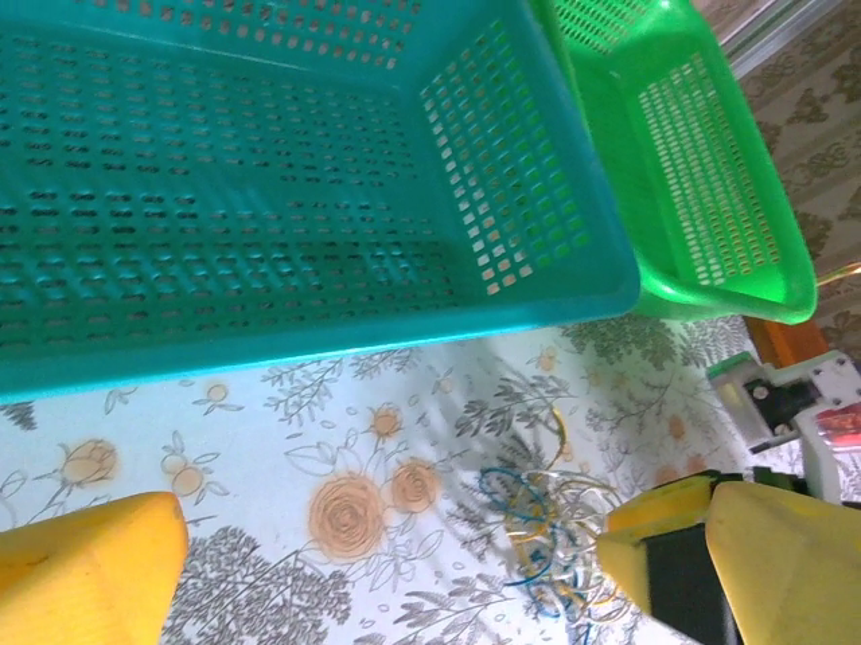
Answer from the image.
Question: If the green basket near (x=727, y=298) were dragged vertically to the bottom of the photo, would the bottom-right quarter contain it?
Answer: Yes

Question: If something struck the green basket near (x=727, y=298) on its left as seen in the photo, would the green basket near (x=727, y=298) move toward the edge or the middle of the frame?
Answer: The edge

